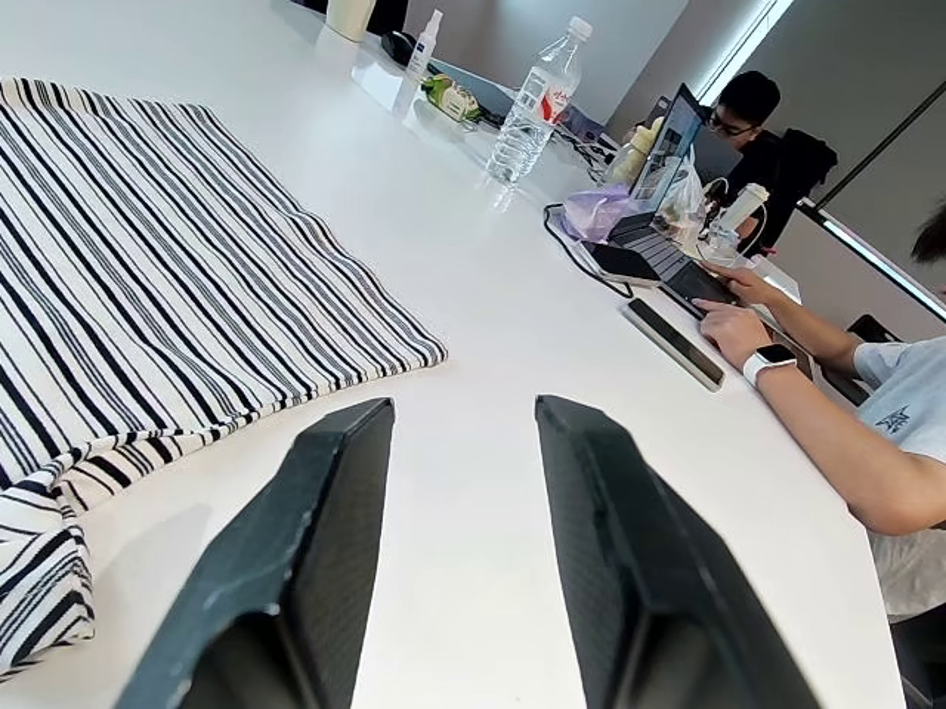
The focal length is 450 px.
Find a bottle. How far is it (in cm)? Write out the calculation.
Position in the image: (553, 80)
Edge pixels: (520, 90), (562, 111)
Size in the image = √((562 − 520)² + (111 − 90)²) = 47 px
Actual size ≈ 6.6 cm
Depth = focal length × actual size / size in the image = 450 × 6.6 / 47 = 63.2 cm
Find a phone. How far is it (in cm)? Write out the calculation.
Position in the image: (661, 333)
Edge pixels: (627, 303), (720, 383)
Size in the image = √((720 − 627)² + (383 − 303)²) = 123 px
Actual size ≈ 14.2 cm
Depth = focal length × actual size / size in the image = 450 × 14.2 / 123 = 52.0 cm
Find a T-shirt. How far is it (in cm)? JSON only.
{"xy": [905, 409], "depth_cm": 66.0}
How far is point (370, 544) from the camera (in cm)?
8.1
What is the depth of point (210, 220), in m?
0.299
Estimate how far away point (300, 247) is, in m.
0.328
